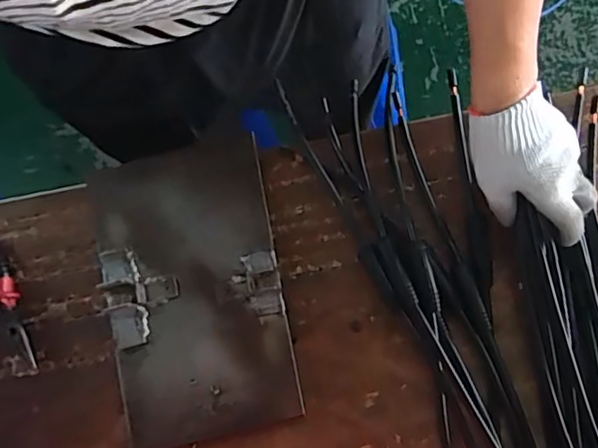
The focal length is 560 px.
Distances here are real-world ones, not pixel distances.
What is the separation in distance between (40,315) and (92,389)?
0.328 feet

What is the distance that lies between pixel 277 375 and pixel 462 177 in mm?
277

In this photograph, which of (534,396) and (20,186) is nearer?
(534,396)

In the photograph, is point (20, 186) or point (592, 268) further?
point (20, 186)

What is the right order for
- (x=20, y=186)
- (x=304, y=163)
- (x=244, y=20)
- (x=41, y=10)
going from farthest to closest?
(x=20, y=186), (x=304, y=163), (x=244, y=20), (x=41, y=10)

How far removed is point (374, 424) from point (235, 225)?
24.8 cm

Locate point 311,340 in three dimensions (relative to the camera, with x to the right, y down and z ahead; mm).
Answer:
(15, 121, 574)

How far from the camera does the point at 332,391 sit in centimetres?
55.9

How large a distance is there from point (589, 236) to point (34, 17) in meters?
0.473

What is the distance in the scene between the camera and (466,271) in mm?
533

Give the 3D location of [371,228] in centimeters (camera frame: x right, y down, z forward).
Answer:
(7.7, 0.5, 57.6)

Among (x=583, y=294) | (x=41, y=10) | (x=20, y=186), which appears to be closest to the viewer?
(x=41, y=10)

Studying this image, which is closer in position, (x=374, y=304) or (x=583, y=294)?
(x=583, y=294)

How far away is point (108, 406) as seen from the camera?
0.599 meters

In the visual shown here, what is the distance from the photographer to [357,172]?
23.76 inches

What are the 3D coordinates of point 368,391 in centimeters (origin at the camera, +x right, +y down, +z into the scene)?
(7.0, 16.9, 54.9)

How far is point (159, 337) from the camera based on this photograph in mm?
593

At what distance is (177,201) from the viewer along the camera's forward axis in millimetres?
625

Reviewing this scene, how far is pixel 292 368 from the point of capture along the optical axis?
55.6 cm

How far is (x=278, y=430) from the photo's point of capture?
0.555m

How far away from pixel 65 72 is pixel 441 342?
0.450m

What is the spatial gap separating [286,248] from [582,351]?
12.53 inches

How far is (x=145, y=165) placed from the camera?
0.654 metres
